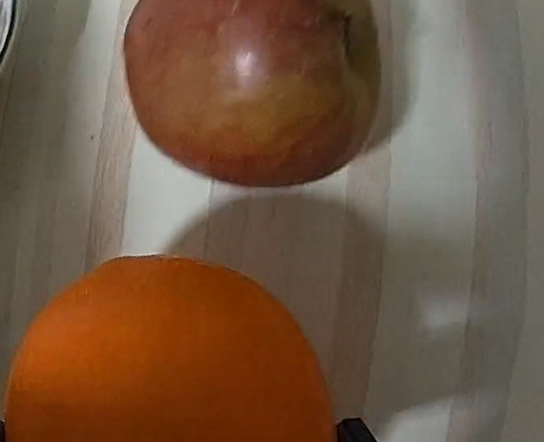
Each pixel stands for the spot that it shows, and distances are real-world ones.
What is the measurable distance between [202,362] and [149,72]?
6.6 centimetres

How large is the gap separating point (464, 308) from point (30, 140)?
0.511 feet

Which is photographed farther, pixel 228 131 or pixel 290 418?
pixel 228 131

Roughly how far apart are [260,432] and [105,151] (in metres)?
0.115

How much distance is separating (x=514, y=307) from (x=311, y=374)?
0.264 ft

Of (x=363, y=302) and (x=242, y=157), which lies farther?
(x=363, y=302)

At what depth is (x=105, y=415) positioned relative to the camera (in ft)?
0.252

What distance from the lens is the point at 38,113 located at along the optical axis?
169mm

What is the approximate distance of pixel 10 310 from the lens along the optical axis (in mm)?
161

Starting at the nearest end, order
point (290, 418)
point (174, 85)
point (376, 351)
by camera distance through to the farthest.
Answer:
point (290, 418) < point (174, 85) < point (376, 351)

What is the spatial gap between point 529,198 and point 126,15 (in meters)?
0.147

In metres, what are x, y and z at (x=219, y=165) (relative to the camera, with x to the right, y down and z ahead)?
(-0.011, -0.012, 0.113)

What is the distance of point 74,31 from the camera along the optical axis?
17.1 cm

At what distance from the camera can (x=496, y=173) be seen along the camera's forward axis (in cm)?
14.3

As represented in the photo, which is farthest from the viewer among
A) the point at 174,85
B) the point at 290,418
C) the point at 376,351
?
the point at 376,351

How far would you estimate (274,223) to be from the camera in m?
0.151

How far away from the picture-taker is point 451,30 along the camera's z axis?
0.491 ft

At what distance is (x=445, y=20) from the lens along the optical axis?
0.494 ft

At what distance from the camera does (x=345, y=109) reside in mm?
108

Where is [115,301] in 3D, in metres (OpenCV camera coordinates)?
(-0.028, 0.014, 0.087)

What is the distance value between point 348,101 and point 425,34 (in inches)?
2.53

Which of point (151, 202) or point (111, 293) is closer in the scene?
point (111, 293)

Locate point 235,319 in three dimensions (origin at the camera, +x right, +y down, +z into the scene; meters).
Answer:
(-0.006, 0.017, 0.087)
